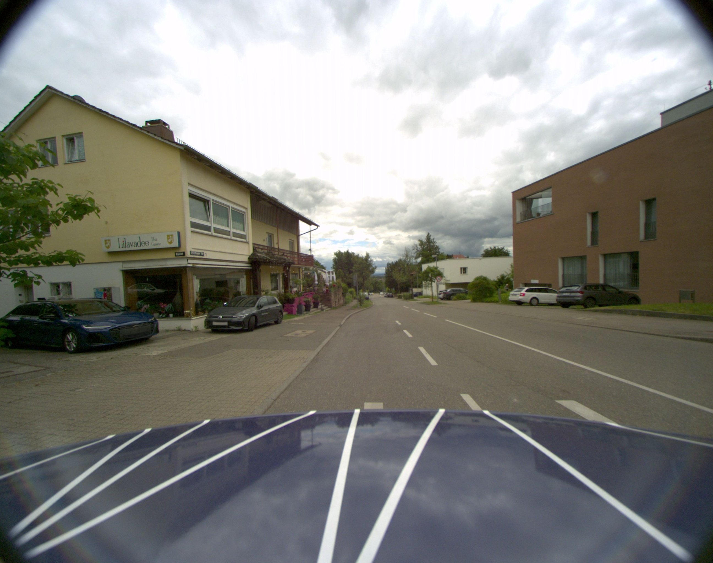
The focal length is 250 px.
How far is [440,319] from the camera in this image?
12631 mm

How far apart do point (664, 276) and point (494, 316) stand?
1151 cm

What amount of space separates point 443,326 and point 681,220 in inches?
652

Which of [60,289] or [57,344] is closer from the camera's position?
[57,344]

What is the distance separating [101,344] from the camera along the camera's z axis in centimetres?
665

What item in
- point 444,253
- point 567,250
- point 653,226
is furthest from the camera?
point 444,253

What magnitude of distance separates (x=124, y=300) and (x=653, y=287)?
28.6 m

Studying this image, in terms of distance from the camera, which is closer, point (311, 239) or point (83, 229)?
point (83, 229)

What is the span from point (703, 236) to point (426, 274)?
758 inches

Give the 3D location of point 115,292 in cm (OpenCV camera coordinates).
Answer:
(-988, 35, 1021)

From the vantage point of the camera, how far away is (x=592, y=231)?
19.2m

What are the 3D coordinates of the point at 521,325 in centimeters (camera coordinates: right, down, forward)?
(645, 163, 986)

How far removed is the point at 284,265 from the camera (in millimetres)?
17308

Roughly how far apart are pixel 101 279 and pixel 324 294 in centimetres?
1572

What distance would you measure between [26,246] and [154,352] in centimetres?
614

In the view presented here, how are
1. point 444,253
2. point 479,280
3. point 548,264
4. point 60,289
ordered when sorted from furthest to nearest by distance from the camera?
point 444,253, point 479,280, point 548,264, point 60,289

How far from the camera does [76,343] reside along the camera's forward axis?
6.53 m

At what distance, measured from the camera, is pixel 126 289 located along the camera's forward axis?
1041 cm

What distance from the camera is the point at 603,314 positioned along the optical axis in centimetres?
1167

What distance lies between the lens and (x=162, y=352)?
7.23 meters

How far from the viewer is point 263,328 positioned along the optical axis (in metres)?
11.8

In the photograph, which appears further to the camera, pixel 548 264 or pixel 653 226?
pixel 548 264

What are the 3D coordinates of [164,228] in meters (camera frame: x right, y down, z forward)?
(-7.56, -2.19, 9.78)
